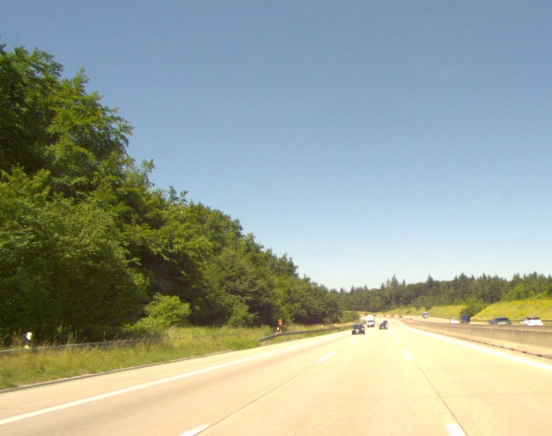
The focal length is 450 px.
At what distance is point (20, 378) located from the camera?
595 inches

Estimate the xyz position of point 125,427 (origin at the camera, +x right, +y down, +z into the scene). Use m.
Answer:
(-2.54, 3.61, 8.00)

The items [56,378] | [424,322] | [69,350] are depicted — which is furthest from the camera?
[424,322]

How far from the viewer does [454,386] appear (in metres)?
9.88

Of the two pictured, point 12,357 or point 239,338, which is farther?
point 239,338

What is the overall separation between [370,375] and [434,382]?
2.72 m

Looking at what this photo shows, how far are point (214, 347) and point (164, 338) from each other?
2.85 meters

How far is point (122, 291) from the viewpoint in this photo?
87.2 ft

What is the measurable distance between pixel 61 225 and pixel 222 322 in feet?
85.0

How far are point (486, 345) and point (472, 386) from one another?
56.8 feet

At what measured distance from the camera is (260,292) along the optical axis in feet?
172

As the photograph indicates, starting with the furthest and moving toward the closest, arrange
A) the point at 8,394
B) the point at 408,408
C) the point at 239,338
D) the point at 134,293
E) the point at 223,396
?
the point at 239,338
the point at 134,293
the point at 8,394
the point at 223,396
the point at 408,408

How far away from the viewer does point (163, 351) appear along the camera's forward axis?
954 inches

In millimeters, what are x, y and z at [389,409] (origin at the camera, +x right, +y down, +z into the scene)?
(2075, 3493, 7673)

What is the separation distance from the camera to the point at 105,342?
85.8 ft

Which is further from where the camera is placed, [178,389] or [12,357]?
[12,357]

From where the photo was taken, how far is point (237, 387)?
39.7ft

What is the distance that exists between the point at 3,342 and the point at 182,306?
650 inches

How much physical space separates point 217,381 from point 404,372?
5.85m

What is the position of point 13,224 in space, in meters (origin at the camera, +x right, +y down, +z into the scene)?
(-9.60, 0.62, 20.65)

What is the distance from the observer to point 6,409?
431 inches

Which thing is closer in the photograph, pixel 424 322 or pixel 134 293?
pixel 134 293

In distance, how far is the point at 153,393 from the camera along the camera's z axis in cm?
1210
